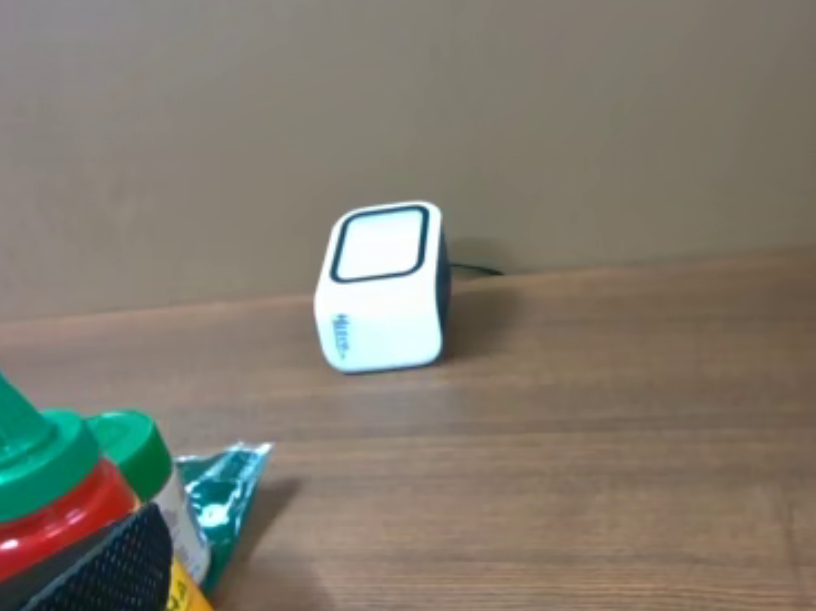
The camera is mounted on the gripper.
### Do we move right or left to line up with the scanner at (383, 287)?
left

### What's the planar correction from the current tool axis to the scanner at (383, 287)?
left by 9.9 centimetres; down by 14.5 centimetres

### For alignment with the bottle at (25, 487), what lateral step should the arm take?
left by 14.7 centimetres

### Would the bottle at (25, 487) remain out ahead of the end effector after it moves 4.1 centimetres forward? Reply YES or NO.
YES

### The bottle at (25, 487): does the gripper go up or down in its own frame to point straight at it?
down

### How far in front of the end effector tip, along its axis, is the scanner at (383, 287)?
about 39.6 centimetres

